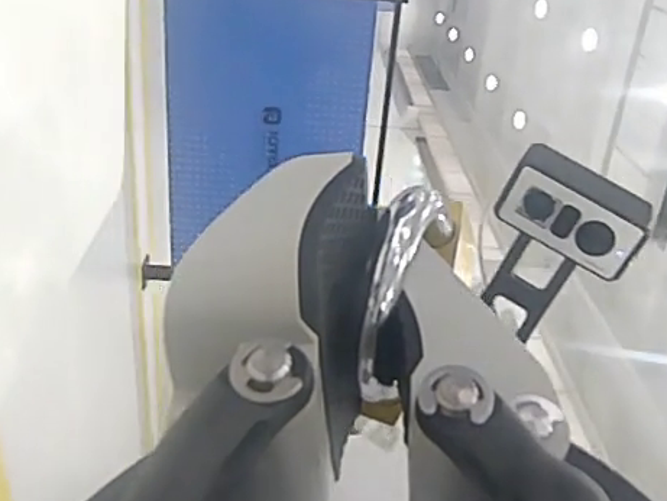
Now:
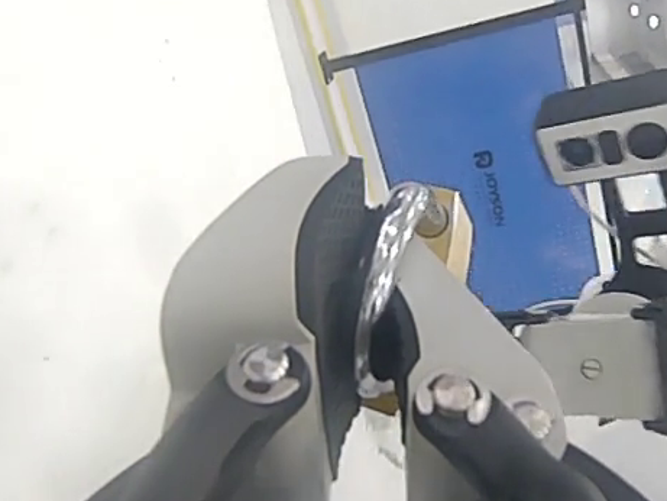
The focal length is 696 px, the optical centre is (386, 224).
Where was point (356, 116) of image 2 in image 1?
[151, 31]
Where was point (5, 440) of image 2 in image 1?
out of view
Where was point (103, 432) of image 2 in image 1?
out of view
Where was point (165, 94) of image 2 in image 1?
out of view
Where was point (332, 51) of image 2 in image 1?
out of view
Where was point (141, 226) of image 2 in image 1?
out of view
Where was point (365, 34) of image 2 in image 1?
out of view
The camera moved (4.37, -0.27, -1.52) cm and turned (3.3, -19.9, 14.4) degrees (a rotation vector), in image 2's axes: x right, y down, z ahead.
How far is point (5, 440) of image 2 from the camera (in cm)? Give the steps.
Same point in image 1: out of view, so can't triangulate
Estimated depth ~ 24.7 cm
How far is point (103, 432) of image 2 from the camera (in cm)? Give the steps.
Same point in image 1: out of view, so can't triangulate
Estimated depth ~ 30.3 cm
